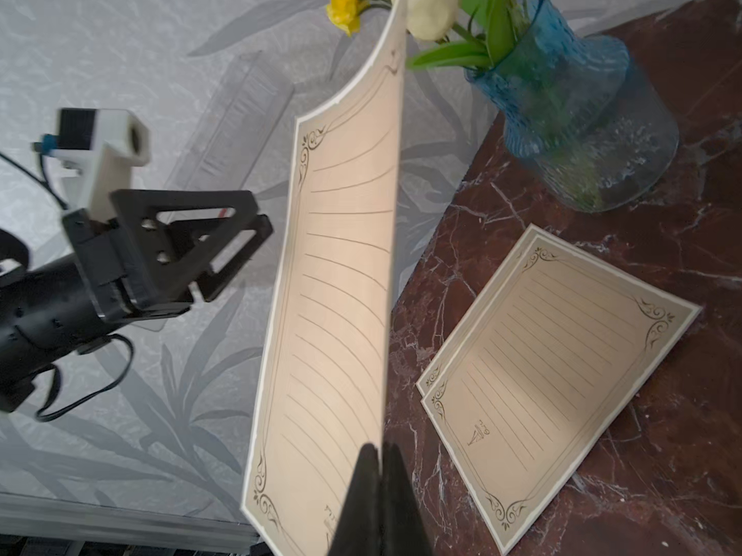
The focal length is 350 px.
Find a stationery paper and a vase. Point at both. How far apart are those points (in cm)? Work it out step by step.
Stationery paper: pixel (564, 333), depth ≈ 34.9 cm
Vase: pixel (592, 131), depth ≈ 29.8 cm
Difference across the image ≈ 17.3 cm
Depth difference = 34.9 − 29.8 = 5.1 cm
Total distance = √(difference across the image² + depth difference²) = √(17.3² + 5.1²) = 18.0 cm
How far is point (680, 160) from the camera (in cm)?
32.8
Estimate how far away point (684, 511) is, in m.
0.23
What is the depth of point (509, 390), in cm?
37.3
